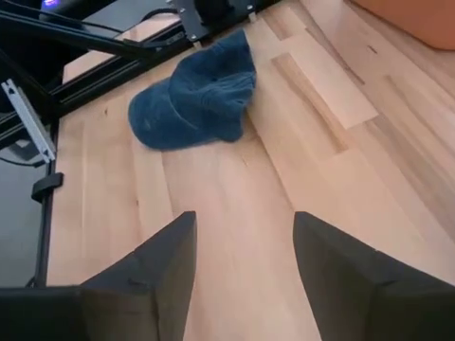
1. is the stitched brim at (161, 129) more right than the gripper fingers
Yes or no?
no
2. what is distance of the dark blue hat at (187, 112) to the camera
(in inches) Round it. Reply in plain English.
Roughly 16 in from the viewpoint.
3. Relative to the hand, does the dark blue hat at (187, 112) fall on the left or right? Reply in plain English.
Looks like left.
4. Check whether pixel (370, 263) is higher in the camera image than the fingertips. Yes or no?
No.
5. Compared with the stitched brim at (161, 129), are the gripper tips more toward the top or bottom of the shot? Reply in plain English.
The gripper tips are nearer the bottom of the shot than the stitched brim at (161, 129).
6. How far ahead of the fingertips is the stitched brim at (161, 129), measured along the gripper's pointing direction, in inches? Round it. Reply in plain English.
13 in in the pointing direction.
